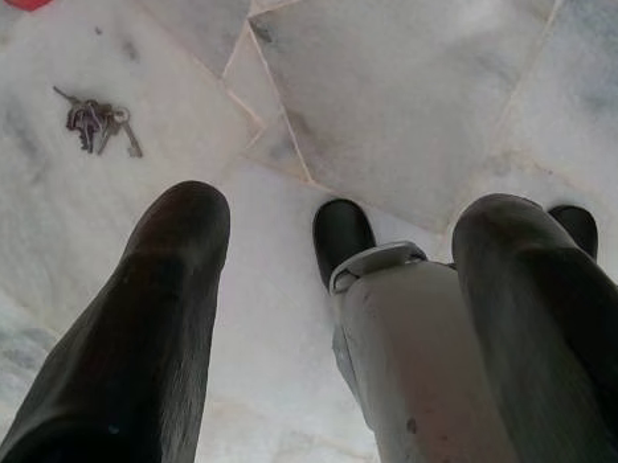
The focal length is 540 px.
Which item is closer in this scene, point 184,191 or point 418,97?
point 184,191

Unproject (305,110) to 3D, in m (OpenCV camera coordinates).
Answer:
(-0.006, -0.145, 0.634)

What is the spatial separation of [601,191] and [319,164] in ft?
1.111

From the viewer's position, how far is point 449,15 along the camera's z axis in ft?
2.046

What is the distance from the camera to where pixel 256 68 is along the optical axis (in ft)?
2.069

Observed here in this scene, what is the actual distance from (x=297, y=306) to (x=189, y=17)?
369mm

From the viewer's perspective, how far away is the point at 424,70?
24.78 inches

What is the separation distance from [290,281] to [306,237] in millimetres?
56

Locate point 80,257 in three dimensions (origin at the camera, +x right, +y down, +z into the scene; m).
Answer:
(-0.281, 0.031, 0.656)

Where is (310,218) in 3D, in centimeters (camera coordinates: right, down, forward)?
(0.1, -1.6, 64.6)

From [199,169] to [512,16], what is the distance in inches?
16.36

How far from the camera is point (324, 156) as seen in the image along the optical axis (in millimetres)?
639

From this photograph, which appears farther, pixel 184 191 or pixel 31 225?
pixel 31 225

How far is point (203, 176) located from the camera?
643mm

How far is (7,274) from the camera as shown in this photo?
660 millimetres

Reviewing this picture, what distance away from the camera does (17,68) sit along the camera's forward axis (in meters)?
0.636

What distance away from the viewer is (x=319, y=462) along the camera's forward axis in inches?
26.65

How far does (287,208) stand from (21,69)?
0.365 meters

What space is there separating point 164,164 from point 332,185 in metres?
0.204

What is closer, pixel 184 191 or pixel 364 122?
pixel 184 191

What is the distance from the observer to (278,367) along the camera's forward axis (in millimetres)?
663
